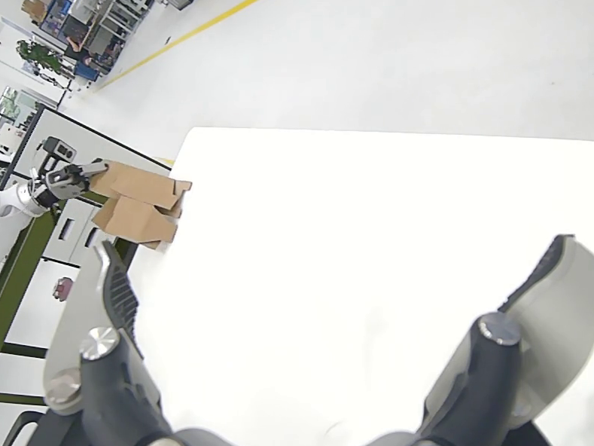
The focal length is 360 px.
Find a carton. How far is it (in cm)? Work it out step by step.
Position in the image: (140, 209)
Edge pixels: (123, 238), (145, 170)
Apparent size = √((145 − 123)² + (238 − 170)²) = 71 px
Real size ≈ 14.5 cm
Depth = focal length × real size / apparent size = 360 × 14.5 / 71 = 73.5 cm
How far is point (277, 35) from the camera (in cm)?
217.6
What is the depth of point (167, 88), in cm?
356.1
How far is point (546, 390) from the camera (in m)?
0.073
